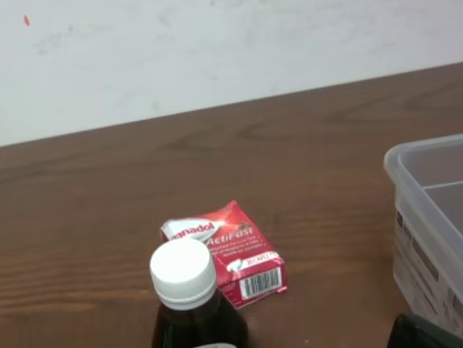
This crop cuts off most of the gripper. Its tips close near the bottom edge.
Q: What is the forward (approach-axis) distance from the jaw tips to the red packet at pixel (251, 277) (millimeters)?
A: Looks like 165 millimeters.
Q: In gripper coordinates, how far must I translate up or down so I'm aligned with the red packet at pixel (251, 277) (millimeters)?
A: The up/down offset of the red packet at pixel (251, 277) from the tool axis, in the tool frame, is 112 millimeters down.
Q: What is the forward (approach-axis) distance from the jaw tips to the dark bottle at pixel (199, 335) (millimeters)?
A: Looks like 83 millimeters.
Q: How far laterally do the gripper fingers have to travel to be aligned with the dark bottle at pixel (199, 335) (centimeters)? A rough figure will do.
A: For the dark bottle at pixel (199, 335): 1 centimeter to the right.
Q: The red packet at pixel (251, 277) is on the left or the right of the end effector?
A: I'm going with right.
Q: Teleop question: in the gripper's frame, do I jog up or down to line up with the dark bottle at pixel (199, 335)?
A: In the end effector's frame, pointing straight at the dark bottle at pixel (199, 335) requires the gripper to move down.
